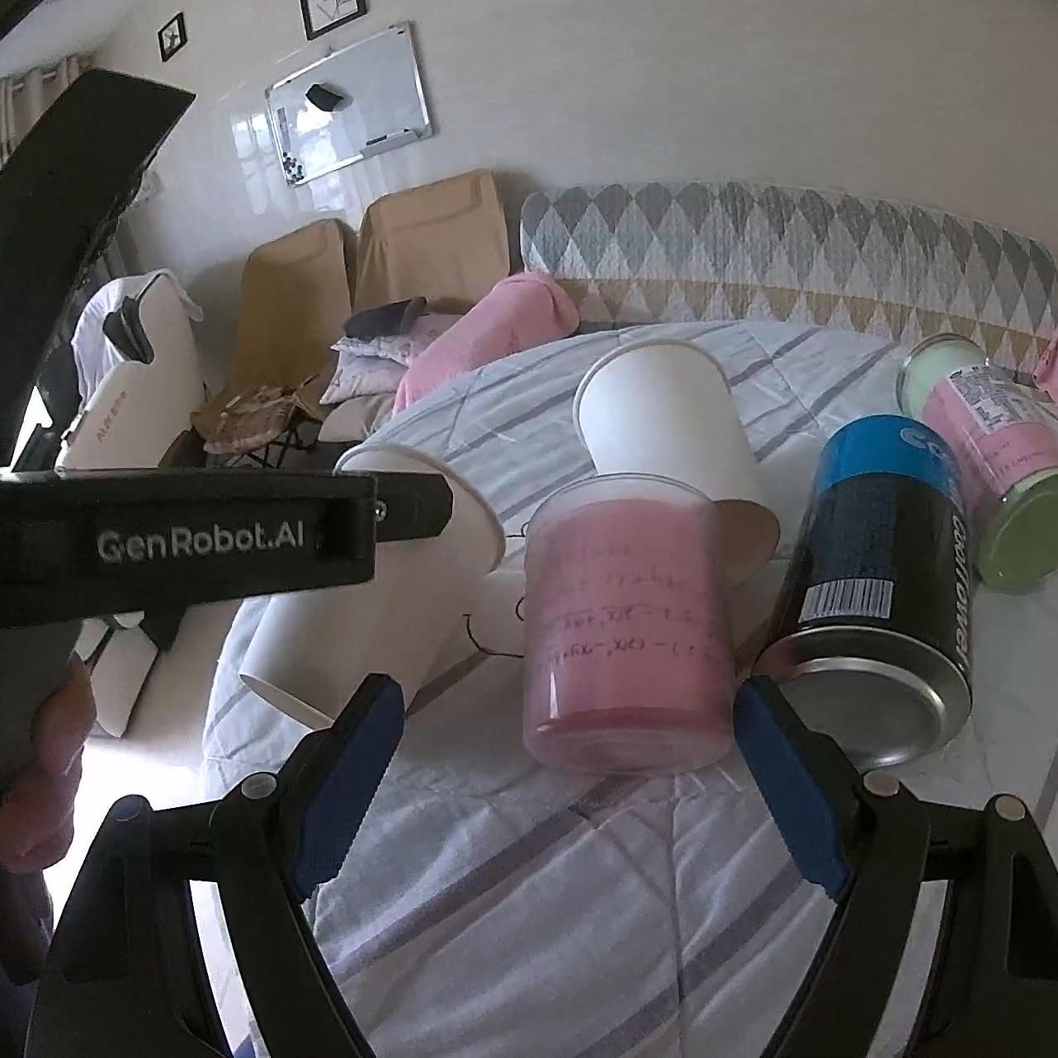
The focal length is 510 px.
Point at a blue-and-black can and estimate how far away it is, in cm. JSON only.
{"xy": [866, 654], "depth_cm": 10.0}
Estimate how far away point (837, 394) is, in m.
0.28
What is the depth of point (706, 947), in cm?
9.8
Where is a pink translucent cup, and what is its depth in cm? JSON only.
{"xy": [627, 635], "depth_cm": 11.5}
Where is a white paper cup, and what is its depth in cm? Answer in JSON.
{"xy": [316, 646], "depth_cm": 12.5}
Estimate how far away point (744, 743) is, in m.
0.10
